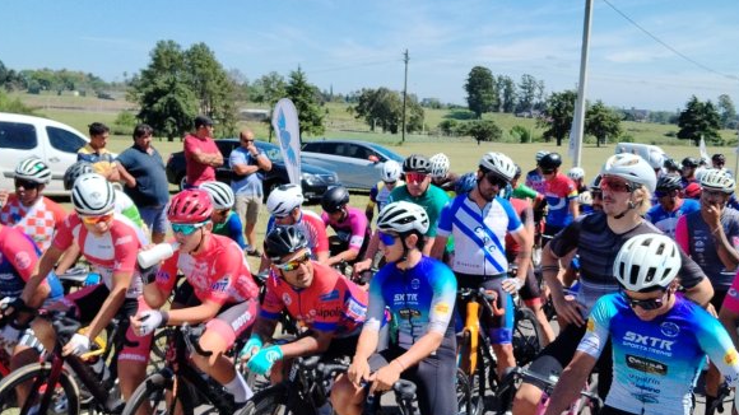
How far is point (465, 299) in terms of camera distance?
5.24m

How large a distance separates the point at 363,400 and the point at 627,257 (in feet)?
5.29

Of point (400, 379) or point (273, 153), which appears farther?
point (273, 153)

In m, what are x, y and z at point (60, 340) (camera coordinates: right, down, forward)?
(-2.04, 0.88, 4.29)

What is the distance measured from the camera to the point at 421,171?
7088 mm

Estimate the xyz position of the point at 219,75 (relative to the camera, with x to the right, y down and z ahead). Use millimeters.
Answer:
(-16988, -14970, 73900)

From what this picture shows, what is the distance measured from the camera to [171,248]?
4.34m

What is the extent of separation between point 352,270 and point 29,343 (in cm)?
323

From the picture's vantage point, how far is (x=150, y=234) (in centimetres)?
935

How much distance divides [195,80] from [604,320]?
7456cm

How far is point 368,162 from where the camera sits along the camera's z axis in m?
21.7

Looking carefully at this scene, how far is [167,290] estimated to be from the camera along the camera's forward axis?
437 cm

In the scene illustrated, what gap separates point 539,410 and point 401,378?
0.82m

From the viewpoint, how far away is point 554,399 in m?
3.22

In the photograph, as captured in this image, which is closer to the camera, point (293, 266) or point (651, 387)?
point (651, 387)

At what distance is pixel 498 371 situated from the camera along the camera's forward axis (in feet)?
18.4

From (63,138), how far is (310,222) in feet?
43.4

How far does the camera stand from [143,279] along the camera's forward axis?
5212 millimetres

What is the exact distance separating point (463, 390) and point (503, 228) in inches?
64.8

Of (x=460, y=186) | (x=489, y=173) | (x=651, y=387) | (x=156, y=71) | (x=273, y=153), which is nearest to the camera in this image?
(x=651, y=387)

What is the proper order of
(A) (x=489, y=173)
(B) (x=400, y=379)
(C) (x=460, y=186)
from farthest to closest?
(C) (x=460, y=186)
(A) (x=489, y=173)
(B) (x=400, y=379)

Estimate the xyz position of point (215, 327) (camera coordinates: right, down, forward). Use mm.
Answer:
(-966, 759, 4094)

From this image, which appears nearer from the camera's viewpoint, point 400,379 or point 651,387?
point 651,387
